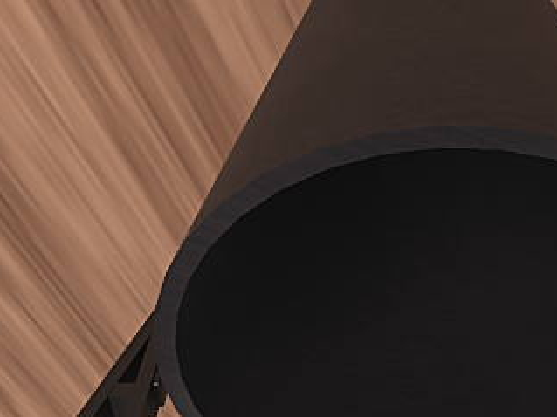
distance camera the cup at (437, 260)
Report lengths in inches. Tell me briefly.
7 inches, roughly.

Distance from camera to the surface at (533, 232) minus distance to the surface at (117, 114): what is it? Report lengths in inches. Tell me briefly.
About -2 inches.

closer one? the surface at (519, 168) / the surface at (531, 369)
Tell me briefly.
The surface at (531, 369) is the nearer one.

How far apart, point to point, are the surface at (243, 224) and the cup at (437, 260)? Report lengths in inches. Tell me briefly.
It's about 2 inches.

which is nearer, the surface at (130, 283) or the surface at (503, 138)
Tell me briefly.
It's the surface at (503, 138).

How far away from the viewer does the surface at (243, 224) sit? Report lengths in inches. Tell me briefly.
Close to 6 inches.

